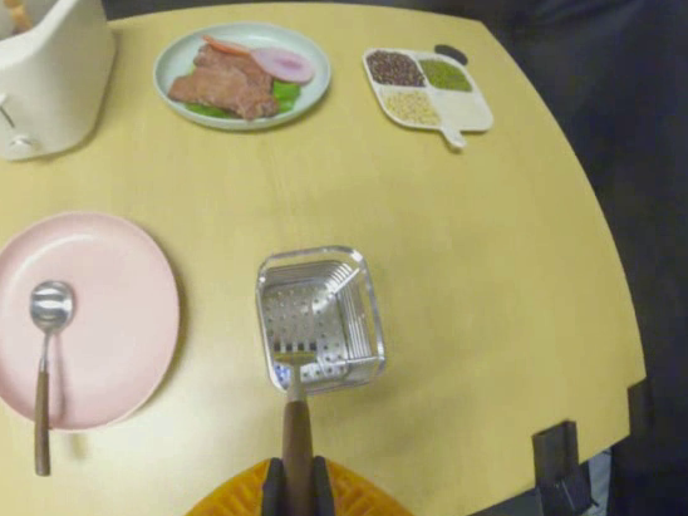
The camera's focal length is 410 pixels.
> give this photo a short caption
tabletop with food, dishes and utensils
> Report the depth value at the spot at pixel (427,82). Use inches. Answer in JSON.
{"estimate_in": 19.5}
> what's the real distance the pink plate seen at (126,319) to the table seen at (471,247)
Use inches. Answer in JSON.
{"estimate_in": 14.0}
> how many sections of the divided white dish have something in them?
three of its sections are filled.
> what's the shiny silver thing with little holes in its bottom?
it's a small metal basket.
